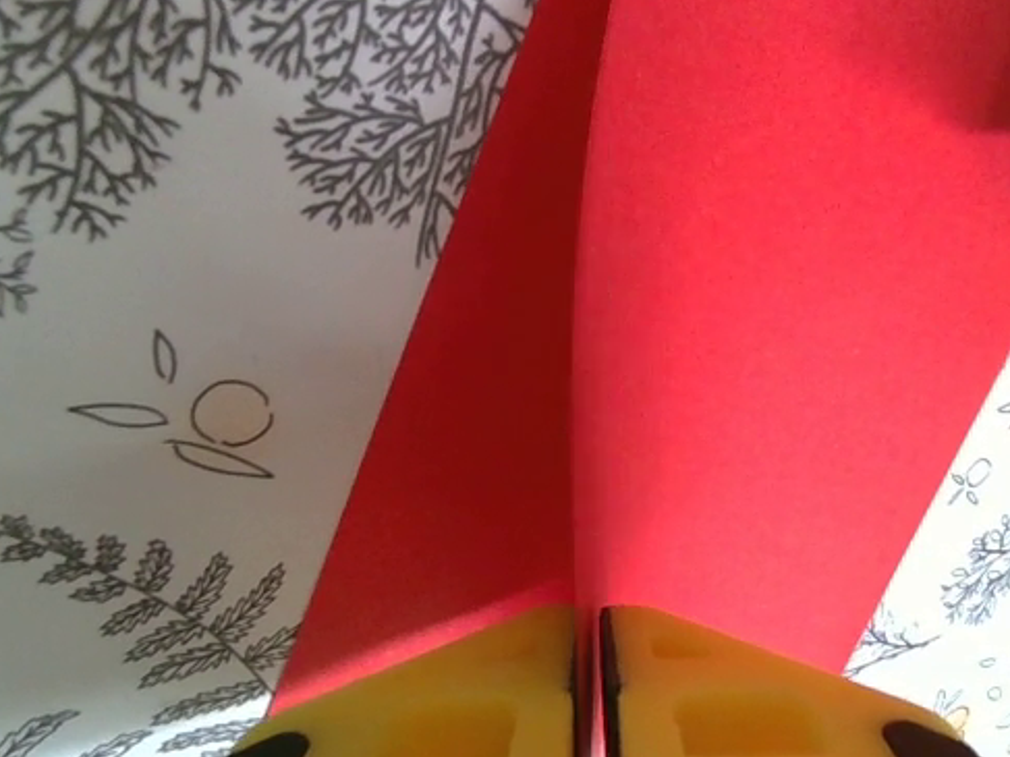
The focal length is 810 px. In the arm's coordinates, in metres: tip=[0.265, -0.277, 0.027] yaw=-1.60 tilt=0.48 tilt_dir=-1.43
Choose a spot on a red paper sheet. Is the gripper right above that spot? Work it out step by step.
Red paper sheet: at (849, 25)
Spot straight below the gripper: (555, 584)
Error right in the picture ≈ 0.037 m
Error up in the picture ≈ 0.066 m
Picture right, in the arm's axes = (cos(yaw), sin(yaw)) = (cos(-1.60), sin(-1.60)) = (-0.029, -1.000)
Picture up, in the arm's axes = (-sin(yaw), cos(yaw)) = (1.000, -0.029)
Move = error right × picture right + error up × picture up = 0.037 × (-0.029, -1.000) + 0.066 × (1.000, -0.029) = (0.065, -0.039) m
Target = tip + move = (0.265, -0.277) + (0.065, -0.039) = (0.330, -0.316) m
Length of the move = √(0.065² + (-0.039)²) = 0.076 m
Lined up (within 0.02 m)? 0.076 ≥ 0.02, so no
